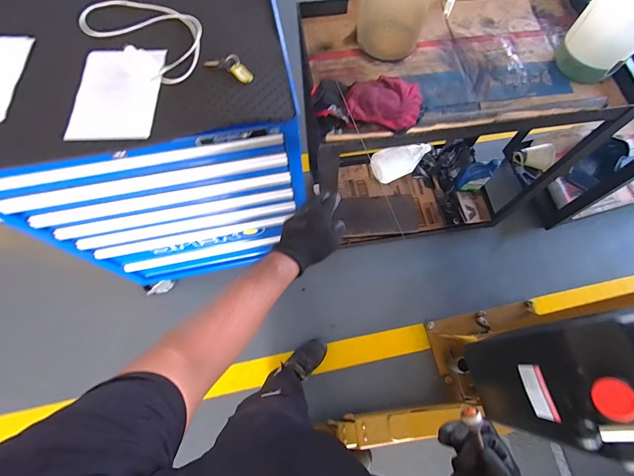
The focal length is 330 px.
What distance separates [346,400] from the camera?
133.4 cm

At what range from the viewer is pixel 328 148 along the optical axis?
75.9 centimetres

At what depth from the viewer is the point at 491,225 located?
4.992 feet

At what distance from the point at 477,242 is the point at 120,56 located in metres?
1.435

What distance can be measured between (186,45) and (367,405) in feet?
4.385

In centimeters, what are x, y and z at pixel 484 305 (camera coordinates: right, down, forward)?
(73.1, 29.5, 141.2)

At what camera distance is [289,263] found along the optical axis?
1.674 ft

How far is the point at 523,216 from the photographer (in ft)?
4.966

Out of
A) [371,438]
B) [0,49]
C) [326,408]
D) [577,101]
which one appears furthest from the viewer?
[326,408]

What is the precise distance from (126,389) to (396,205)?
1.406 metres

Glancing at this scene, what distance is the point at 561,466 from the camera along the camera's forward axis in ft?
4.039

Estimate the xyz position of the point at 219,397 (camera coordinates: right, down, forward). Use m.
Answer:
(-0.373, 0.620, 1.300)

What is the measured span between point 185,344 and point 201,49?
0.591 metres

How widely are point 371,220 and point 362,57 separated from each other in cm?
79.2

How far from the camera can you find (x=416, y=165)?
1602mm

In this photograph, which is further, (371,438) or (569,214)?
(569,214)

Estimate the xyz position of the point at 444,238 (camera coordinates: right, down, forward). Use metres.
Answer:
(0.591, 0.002, 1.510)

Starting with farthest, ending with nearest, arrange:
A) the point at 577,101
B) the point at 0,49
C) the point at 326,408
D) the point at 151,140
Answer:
the point at 326,408
the point at 577,101
the point at 0,49
the point at 151,140

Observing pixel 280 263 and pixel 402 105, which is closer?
pixel 280 263

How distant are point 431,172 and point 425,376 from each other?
36.18 inches

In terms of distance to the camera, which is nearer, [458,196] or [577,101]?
[577,101]

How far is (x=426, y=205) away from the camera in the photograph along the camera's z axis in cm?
156.0

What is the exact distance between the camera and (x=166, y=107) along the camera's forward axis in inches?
25.63
